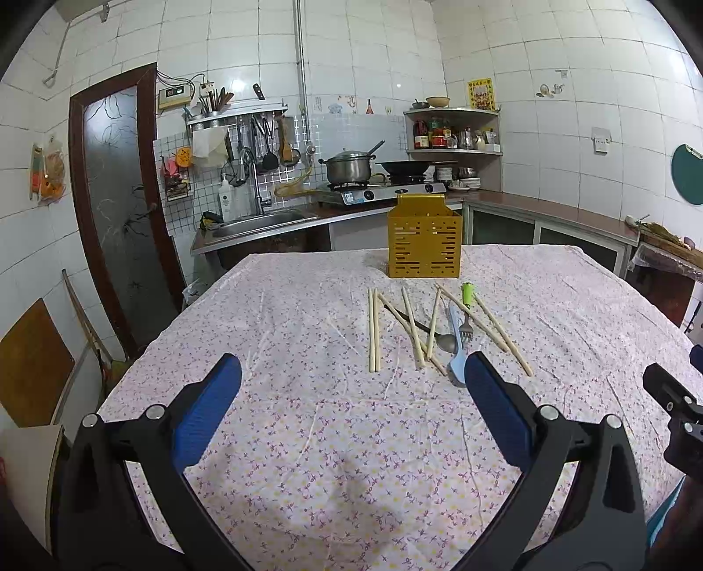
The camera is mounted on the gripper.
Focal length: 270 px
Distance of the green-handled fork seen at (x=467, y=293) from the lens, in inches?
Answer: Maybe 18.3 inches.
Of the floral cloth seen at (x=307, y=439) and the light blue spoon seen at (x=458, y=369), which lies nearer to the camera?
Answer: The floral cloth sits closer.
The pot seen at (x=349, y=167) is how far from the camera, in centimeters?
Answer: Close to 134.7 centimeters.
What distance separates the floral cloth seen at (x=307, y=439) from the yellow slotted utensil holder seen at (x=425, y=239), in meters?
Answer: About 0.426 meters, straight-line.
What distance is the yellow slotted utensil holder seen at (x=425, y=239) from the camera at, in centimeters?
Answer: 52.9 centimeters.
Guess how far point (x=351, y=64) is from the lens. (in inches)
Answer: The depth is 58.4 inches.
